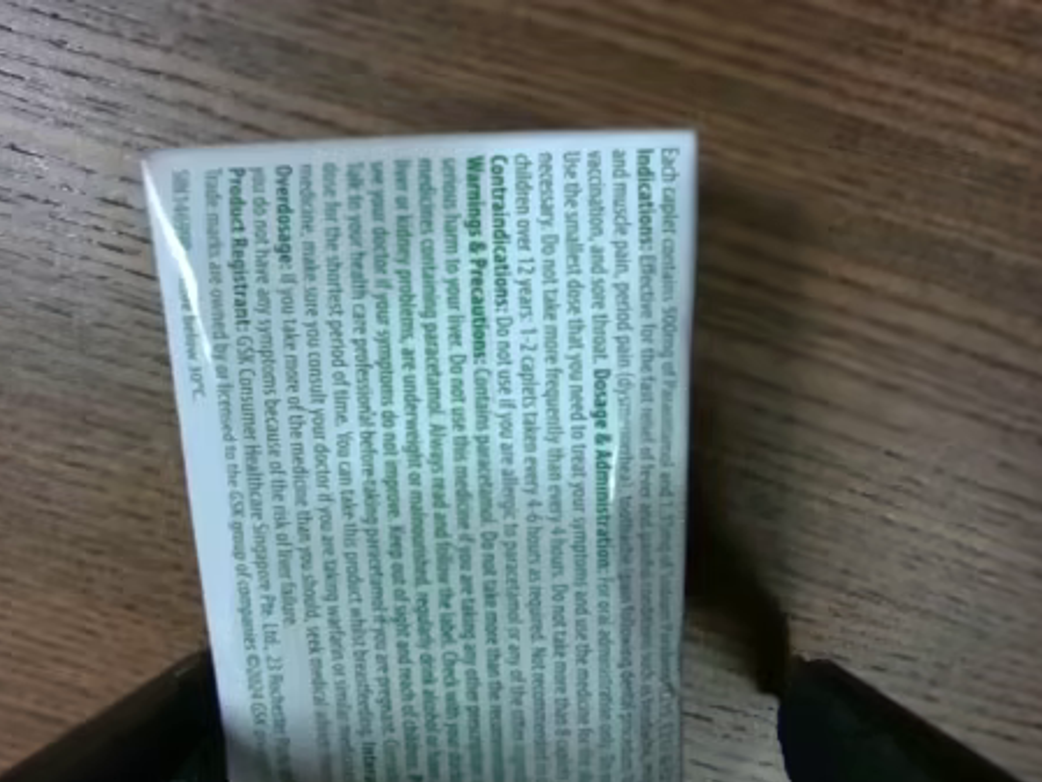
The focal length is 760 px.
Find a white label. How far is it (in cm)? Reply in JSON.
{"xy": [425, 286], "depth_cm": 6.8}
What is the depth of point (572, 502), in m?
0.07
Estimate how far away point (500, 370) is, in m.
0.07
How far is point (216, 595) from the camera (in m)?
0.07
